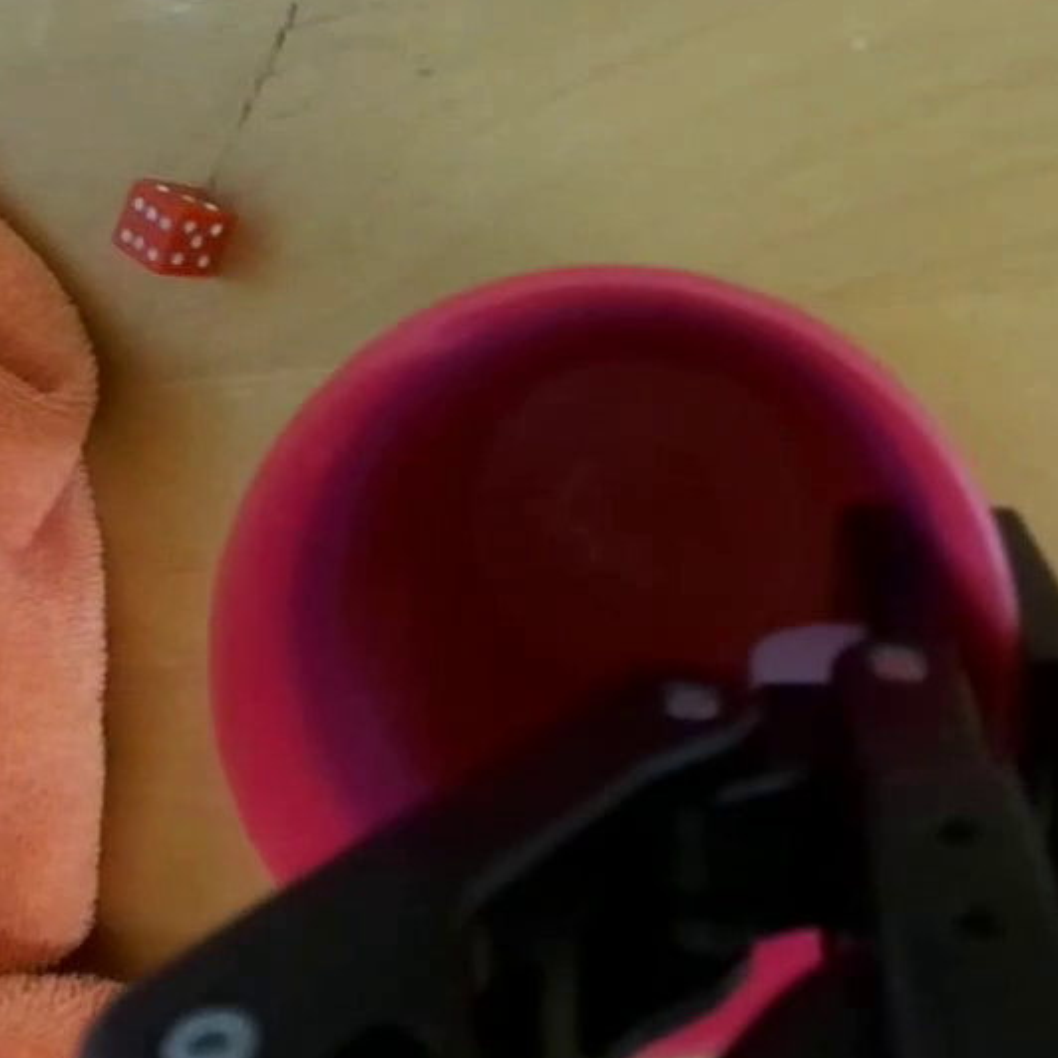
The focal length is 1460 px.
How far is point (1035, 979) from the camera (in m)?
0.083
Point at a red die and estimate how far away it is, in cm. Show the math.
Location: (170, 229)
Opposite edges: (122, 212), (222, 245)
Size in the image = √((222 − 122)² + (245 − 212)²) = 105 px
Actual size ≈ 2.1 cm
Distance from the camera = focal length × actual size / size in the image = 1460 × 2.1 / 105 = 29.2 cm
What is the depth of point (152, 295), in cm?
32.0
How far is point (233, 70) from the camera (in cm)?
30.6
